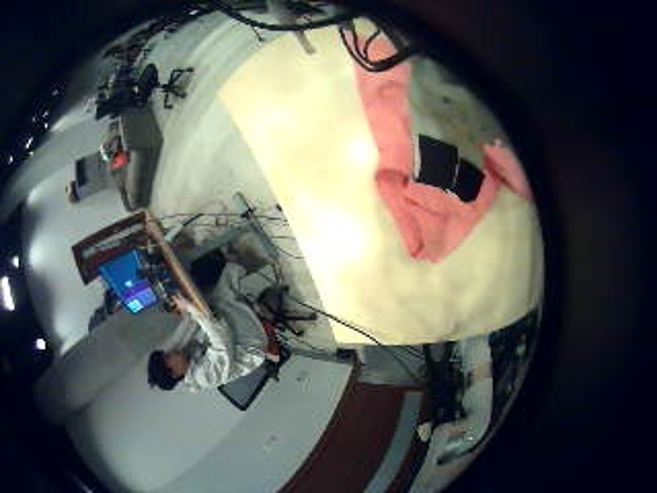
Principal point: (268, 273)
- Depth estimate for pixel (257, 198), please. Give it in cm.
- 122.4 centimetres
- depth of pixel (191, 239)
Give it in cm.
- 217.1 centimetres
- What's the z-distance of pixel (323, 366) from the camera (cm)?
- 155.6 centimetres
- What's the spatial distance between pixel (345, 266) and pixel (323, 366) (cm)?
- 174.3 centimetres
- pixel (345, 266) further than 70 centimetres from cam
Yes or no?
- no
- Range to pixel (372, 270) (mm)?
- 262 millimetres
